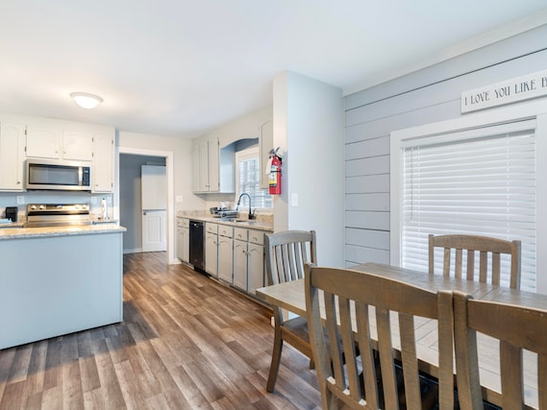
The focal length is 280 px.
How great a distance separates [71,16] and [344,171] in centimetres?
262

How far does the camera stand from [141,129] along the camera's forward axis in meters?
4.73

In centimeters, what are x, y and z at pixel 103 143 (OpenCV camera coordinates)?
(-275, -100, 450)

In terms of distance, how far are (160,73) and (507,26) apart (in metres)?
2.80

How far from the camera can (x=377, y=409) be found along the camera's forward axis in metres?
0.91

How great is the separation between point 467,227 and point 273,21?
214 centimetres

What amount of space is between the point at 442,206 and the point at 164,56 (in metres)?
2.68

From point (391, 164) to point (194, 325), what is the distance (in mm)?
2454

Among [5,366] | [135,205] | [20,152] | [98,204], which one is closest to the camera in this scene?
[5,366]

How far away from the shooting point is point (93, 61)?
243 centimetres

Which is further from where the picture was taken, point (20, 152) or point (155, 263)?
point (155, 263)

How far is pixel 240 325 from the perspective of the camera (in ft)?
9.03

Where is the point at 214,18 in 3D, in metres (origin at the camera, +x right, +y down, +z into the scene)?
(-0.40, -1.26, 1.89)

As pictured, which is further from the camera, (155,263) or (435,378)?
(155,263)

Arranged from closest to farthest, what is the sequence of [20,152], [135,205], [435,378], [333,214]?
[435,378]
[333,214]
[20,152]
[135,205]

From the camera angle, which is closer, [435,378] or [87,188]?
[435,378]

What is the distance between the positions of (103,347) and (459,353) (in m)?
2.63

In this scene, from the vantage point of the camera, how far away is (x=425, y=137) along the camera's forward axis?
2.46 metres

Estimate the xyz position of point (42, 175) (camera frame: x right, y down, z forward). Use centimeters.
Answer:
(-327, -42, 392)

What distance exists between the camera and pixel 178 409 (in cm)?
166

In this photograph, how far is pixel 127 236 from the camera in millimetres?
6343

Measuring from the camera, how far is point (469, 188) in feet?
7.46

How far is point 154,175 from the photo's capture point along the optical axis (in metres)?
6.47
